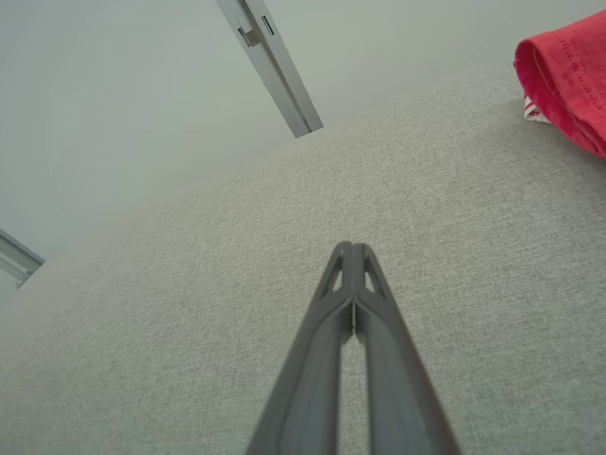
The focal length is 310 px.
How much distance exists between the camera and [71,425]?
254 mm

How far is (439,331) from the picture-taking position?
15.5cm

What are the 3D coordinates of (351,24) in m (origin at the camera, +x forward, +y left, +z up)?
(0.596, -0.095, 0.399)

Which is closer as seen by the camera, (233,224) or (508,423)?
(508,423)

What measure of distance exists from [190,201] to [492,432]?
1.385 ft

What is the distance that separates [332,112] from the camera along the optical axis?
2.331ft

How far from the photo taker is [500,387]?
0.128m

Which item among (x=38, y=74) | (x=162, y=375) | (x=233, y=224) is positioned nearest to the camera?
(x=162, y=375)

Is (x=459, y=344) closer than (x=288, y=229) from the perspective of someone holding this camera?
Yes

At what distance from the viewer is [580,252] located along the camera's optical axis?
0.143m

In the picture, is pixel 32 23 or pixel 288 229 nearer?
pixel 288 229

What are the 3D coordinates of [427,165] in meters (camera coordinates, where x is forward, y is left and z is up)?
(0.245, -0.102, 0.051)

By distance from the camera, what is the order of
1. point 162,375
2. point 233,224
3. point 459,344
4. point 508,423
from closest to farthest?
1. point 508,423
2. point 459,344
3. point 162,375
4. point 233,224

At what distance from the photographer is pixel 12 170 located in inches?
35.00

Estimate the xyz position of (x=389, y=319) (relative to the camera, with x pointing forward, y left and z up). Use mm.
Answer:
(72, -20, -22)

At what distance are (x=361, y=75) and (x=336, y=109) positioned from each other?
0.297 feet

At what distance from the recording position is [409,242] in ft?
0.657

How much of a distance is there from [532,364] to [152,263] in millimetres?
360

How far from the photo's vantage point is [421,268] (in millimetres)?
183

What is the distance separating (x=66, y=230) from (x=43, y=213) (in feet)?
0.239

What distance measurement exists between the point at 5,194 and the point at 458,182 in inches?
46.82

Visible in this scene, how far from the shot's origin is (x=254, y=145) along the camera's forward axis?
783 millimetres

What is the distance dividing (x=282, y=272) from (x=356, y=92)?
0.562 metres
